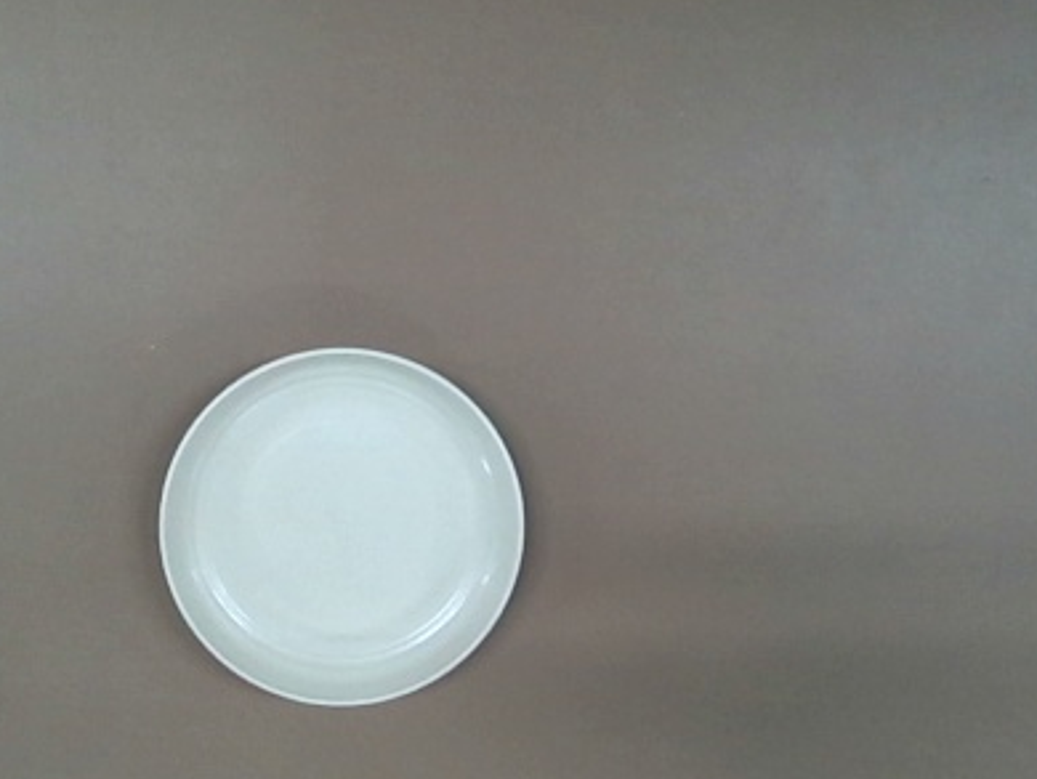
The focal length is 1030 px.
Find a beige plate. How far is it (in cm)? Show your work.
Pixel: (339, 525)
Edge pixels: (158, 527), (525, 527)
Apparent size = 525 - 158 = 367 px
Real size ~ 20.0 cm
Distance = focal length * real size / apparent size = 1030 * 20.0 / 367 = 56.1 cm
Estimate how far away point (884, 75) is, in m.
0.57
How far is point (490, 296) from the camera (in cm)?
57.3
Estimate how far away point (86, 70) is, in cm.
54.9
